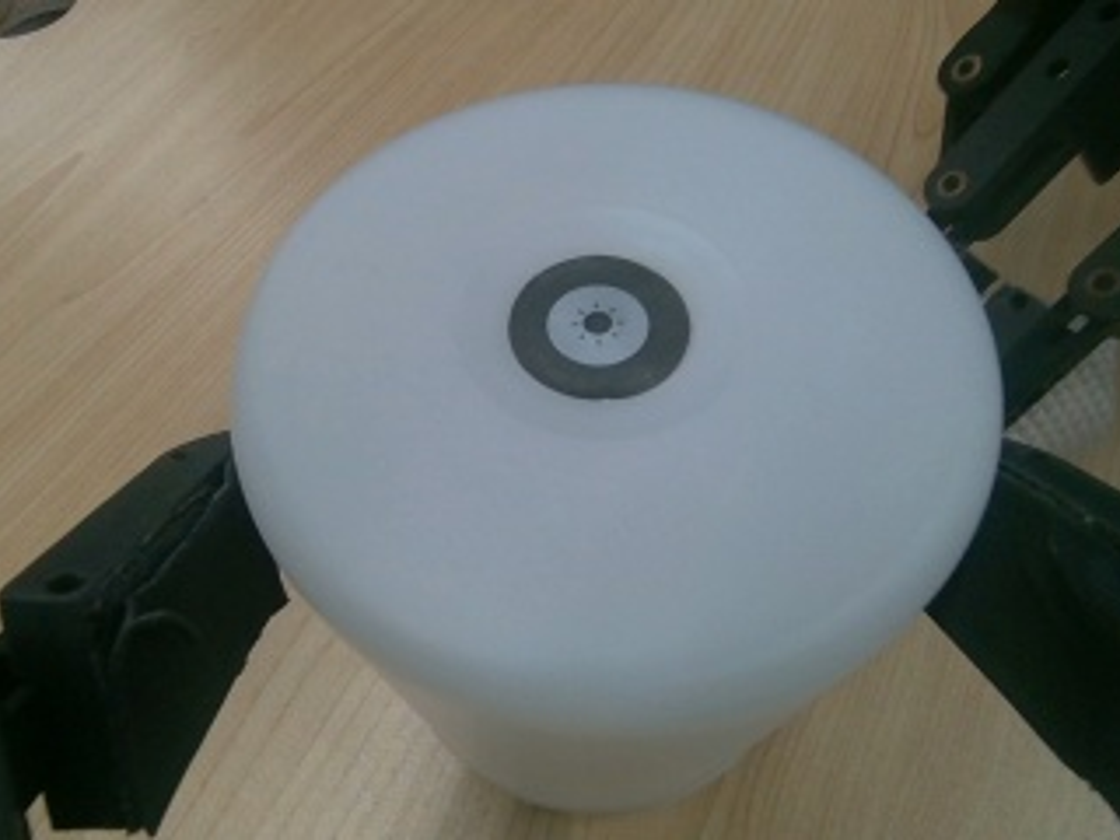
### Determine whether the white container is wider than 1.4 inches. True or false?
True

